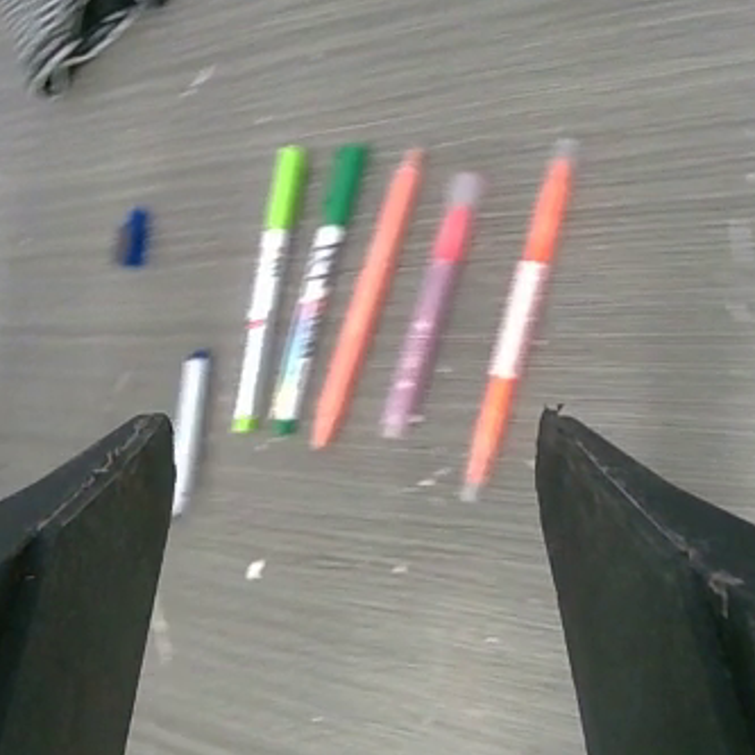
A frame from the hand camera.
If a robot used the green cap at column 289, row 180's position as its estimate of where the pink pen at column 420, row 345 is, which way would that estimate be off in the image, left or right?
left
To start with the rightmost of the two items in the image, which should the arm pick up, the green cap at column 289, row 180 or the pink pen at column 420, row 345?
the pink pen
